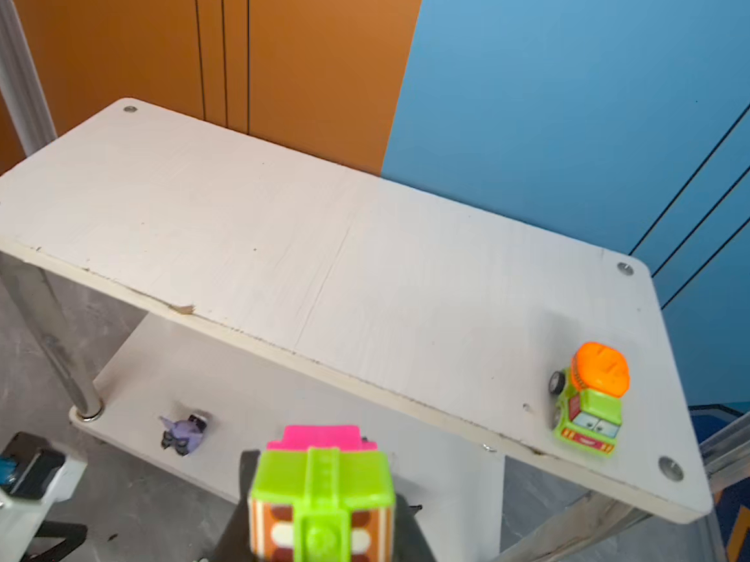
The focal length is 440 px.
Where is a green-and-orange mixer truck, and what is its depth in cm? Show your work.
Position in the image: (589, 395)
Edges: (578, 446), (598, 343)
Apparent size = sqrt((598 - 578)^2 + (446 - 343)^2) = 105 px
Actual size: about 5.4 cm
Depth = focal length * actual size / apparent size = 440 * 5.4 / 105 = 22.6 cm
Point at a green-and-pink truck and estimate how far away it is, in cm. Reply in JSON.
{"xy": [320, 537], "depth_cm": 6.5}
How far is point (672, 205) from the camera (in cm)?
48.1
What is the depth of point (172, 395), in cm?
53.8
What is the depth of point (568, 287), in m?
0.328
